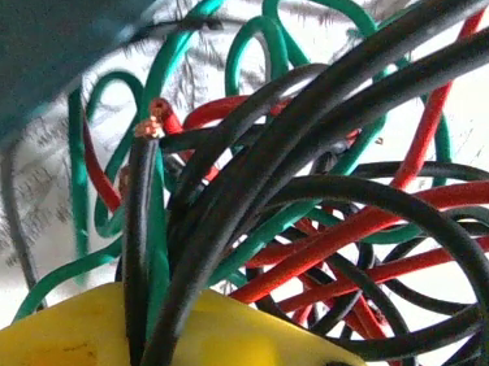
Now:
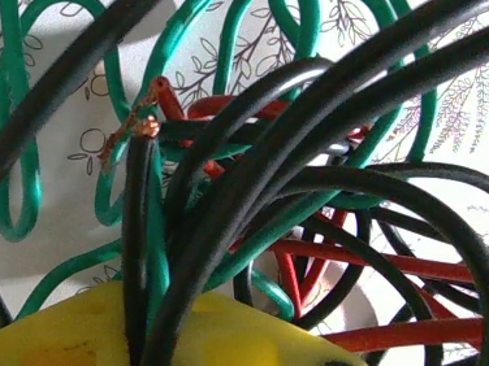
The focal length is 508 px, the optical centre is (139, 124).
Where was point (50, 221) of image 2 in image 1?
hidden
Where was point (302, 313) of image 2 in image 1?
out of view
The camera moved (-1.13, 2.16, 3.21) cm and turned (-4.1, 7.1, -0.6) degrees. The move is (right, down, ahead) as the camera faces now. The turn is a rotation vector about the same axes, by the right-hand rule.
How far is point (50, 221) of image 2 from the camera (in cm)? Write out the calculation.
Same point in image 1: hidden, so can't triangulate
Estimated depth ≈ 11.0 cm
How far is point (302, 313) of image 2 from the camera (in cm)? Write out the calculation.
Same point in image 1: out of view, so can't triangulate
Estimated depth ≈ 11.3 cm
